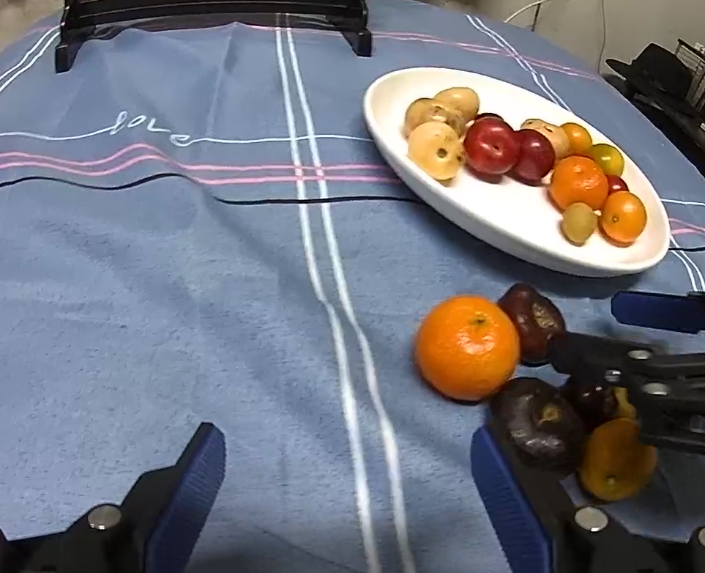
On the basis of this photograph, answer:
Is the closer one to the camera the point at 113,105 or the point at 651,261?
the point at 651,261

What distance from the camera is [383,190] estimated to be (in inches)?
11.08

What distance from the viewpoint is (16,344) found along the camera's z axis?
0.545ft

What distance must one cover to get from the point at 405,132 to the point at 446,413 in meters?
0.212

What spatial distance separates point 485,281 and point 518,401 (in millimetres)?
94

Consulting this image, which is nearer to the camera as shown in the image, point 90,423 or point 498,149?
point 90,423

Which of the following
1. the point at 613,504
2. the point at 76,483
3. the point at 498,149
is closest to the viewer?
the point at 76,483

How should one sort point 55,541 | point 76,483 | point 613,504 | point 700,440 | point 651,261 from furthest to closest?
point 651,261, point 613,504, point 76,483, point 700,440, point 55,541

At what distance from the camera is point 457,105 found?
0.327 m

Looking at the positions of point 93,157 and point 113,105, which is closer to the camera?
point 93,157

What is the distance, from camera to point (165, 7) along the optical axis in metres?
0.418

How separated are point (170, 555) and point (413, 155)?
26.1 centimetres

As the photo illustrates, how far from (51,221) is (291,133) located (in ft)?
0.581

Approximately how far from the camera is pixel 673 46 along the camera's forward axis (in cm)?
111.4

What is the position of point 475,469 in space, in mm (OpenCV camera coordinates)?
(34, 49, 111)

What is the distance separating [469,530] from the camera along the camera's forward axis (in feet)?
0.506

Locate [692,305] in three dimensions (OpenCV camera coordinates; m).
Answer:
(0.169, 0.006, 0.177)

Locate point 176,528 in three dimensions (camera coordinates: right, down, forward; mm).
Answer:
(-36, 48, 76)

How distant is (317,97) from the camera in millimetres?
361

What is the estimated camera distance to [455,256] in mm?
259

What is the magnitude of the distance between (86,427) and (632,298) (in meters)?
0.265

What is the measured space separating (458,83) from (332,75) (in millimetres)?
121

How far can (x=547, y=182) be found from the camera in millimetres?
331
